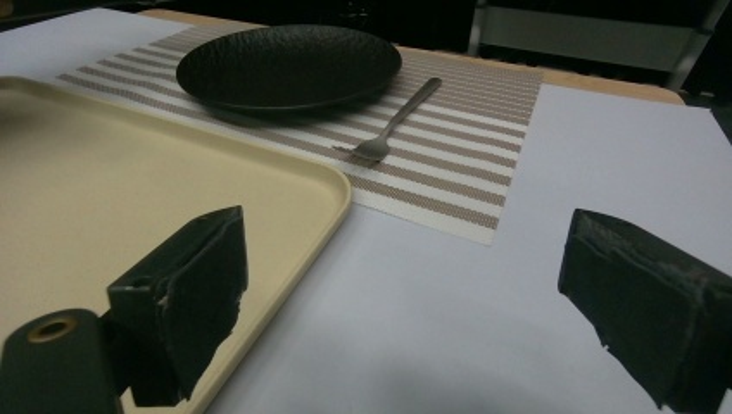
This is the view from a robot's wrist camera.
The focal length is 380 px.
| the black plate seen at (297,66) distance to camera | 0.38 m |
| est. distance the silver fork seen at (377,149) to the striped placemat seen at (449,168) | 0.05 m |
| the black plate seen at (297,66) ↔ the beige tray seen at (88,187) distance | 0.22 m |
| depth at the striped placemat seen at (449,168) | 0.26 m |
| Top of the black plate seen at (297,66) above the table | 0.02 m |
